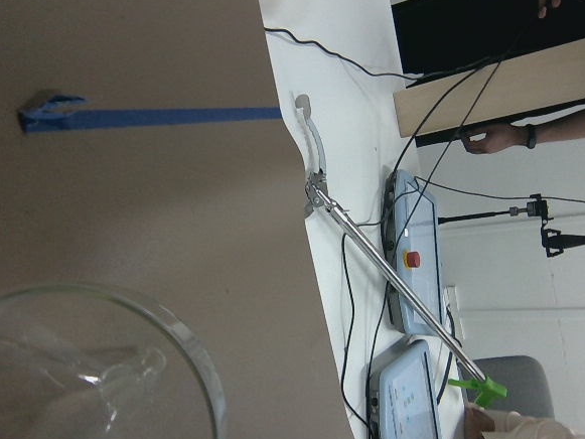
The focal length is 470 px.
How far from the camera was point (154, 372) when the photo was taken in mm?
258

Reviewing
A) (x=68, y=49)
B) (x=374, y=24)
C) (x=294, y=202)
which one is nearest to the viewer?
(x=68, y=49)

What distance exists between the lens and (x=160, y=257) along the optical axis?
0.892ft

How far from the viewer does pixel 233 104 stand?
0.34 meters

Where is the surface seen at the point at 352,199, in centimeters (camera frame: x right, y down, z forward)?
(9.6, -3.1, 74.5)

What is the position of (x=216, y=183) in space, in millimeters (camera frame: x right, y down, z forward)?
(-52, -24, 320)

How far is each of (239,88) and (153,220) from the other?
0.14m

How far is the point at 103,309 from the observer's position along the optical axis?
0.777 ft

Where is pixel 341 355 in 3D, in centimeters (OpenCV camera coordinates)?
(7.0, 19.3, 65.7)

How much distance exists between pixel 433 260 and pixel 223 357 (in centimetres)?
70.6

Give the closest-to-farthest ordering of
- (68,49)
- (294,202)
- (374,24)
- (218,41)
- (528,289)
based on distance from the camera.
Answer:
(68,49)
(218,41)
(294,202)
(374,24)
(528,289)

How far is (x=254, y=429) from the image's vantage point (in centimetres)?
31.9

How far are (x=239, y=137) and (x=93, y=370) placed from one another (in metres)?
0.19

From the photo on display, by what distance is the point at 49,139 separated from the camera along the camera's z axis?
0.740 ft

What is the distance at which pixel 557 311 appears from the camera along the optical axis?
2.21 m

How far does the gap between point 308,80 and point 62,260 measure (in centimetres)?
51.7

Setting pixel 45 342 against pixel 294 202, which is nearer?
pixel 45 342

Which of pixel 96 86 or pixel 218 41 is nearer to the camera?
pixel 96 86

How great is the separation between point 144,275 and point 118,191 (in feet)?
0.16

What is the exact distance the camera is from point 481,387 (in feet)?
3.12

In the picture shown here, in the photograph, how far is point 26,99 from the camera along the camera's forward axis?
0.716ft

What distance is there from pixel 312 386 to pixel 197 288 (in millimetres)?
153

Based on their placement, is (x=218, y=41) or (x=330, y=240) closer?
(x=218, y=41)
